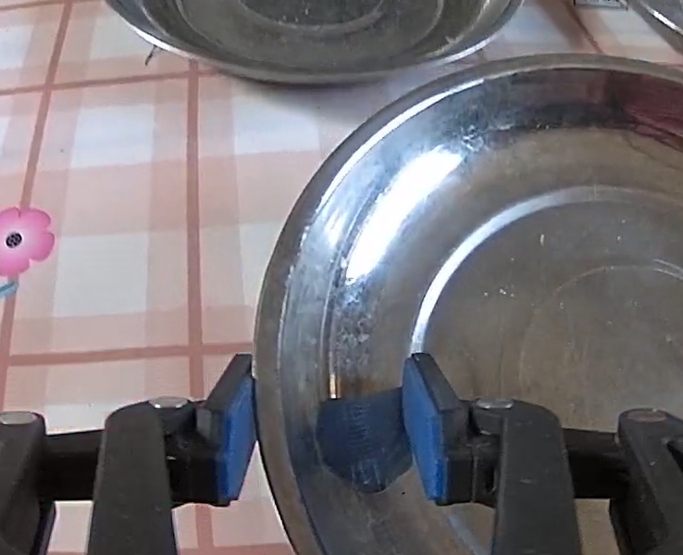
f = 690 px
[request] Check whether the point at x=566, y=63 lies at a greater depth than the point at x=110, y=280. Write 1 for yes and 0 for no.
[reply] 0
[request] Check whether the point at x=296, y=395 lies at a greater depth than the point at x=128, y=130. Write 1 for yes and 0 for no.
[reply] 0
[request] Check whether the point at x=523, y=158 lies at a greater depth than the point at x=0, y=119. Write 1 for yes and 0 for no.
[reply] 0
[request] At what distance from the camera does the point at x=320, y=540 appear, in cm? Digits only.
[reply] 12.5
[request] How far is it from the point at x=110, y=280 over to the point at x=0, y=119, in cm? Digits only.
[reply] 10.4
